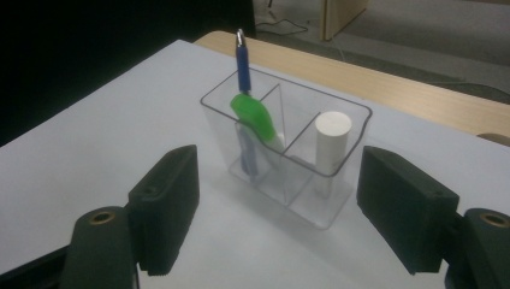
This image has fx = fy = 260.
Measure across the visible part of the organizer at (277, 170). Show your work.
Real span ≈ 11.2 cm
Edges: (262, 192), (298, 83)
Span in the image = √((298 - 262)² + (192 - 83)²) = 115 px
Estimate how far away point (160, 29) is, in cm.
99.9
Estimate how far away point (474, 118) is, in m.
0.324
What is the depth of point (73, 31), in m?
0.724
